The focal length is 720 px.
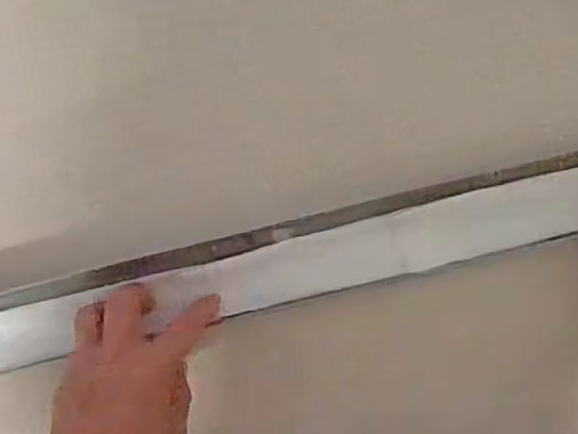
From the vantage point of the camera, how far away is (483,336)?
0.503 meters

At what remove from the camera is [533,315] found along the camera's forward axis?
1.636 feet

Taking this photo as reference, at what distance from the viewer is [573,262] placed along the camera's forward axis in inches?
19.45

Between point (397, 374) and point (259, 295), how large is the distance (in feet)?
0.365

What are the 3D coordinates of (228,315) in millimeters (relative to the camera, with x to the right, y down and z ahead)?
(-41, 67, 491)

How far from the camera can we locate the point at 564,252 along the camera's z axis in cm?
49.5

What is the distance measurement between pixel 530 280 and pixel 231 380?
0.216 metres

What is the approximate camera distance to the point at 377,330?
1.663ft

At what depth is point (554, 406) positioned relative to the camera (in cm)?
48.9

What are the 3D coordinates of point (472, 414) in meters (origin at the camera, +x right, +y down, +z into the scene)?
(0.126, 0.135, 0.497)

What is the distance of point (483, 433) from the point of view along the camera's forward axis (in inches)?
19.46

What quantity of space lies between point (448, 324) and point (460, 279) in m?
0.033

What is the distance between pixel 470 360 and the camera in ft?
1.646

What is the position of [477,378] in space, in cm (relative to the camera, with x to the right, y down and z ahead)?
(13.0, 11.1, 50.0)

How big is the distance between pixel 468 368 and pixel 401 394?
0.049 metres

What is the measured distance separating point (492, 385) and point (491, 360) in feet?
0.056

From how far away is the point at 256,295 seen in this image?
0.496m
